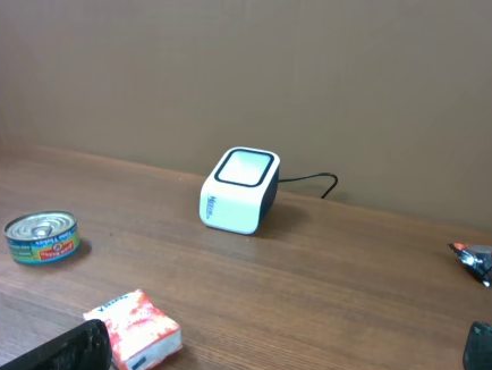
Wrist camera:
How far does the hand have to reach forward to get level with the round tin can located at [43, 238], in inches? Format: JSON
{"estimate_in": 11.1}

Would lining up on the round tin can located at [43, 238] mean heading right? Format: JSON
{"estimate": false}

